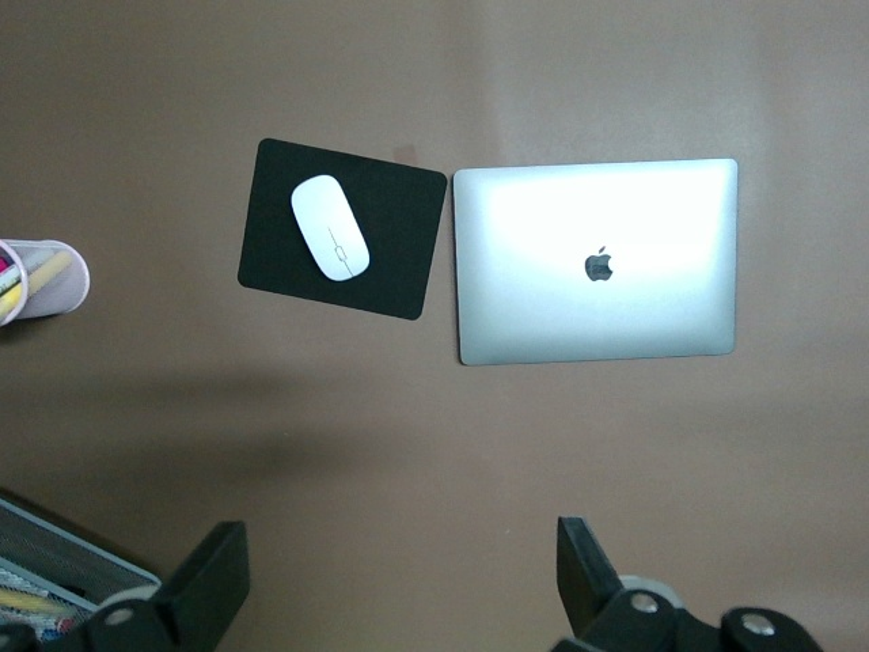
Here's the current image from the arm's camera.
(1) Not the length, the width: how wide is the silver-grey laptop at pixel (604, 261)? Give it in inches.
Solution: Roughly 8.2 in
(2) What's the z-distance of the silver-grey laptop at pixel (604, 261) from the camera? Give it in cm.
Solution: Roughly 56.7 cm
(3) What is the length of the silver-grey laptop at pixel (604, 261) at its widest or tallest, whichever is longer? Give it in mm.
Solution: Roughly 301 mm
